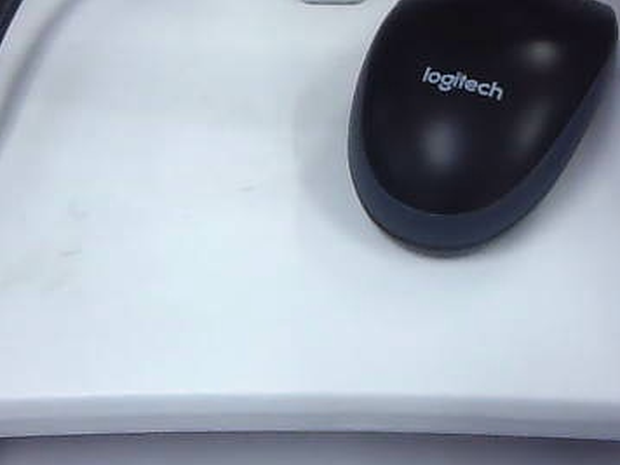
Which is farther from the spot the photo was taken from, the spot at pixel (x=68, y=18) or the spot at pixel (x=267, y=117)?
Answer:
spot at pixel (x=68, y=18)
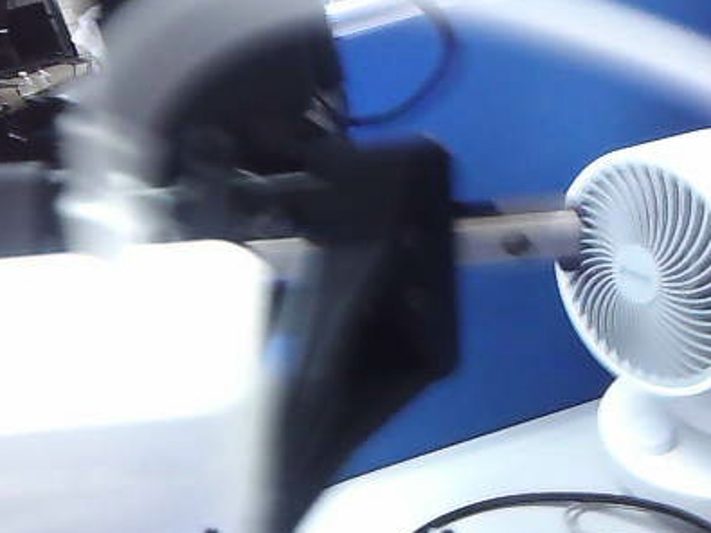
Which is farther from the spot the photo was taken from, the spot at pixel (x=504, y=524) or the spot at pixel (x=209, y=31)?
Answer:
spot at pixel (x=504, y=524)
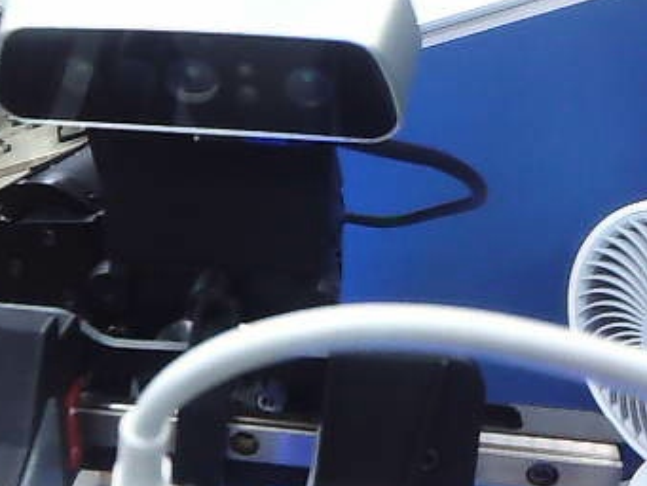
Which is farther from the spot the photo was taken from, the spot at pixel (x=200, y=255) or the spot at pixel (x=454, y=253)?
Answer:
spot at pixel (x=454, y=253)
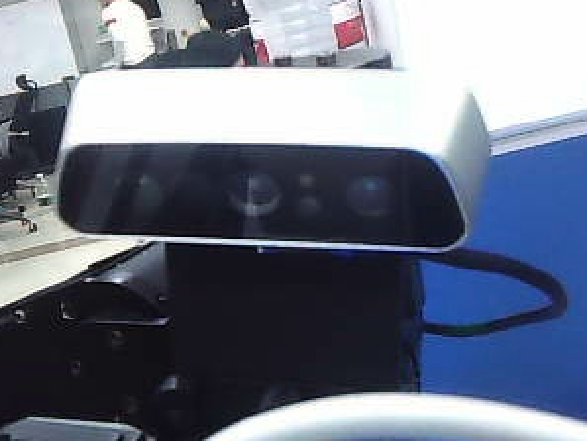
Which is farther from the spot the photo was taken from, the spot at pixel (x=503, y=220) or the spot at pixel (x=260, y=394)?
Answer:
spot at pixel (x=503, y=220)
